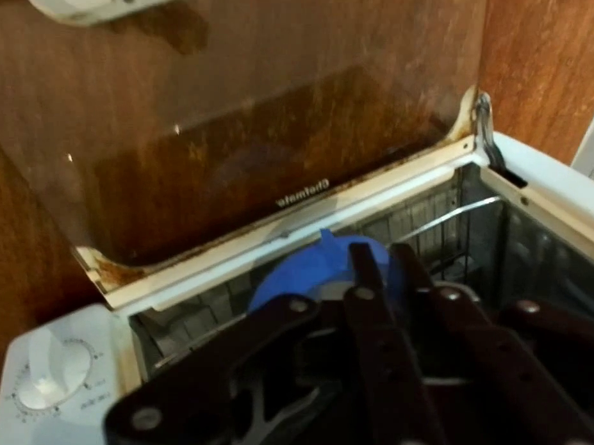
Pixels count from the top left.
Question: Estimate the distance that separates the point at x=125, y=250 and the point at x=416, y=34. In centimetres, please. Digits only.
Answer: 23.5

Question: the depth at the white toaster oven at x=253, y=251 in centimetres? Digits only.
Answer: 31.1

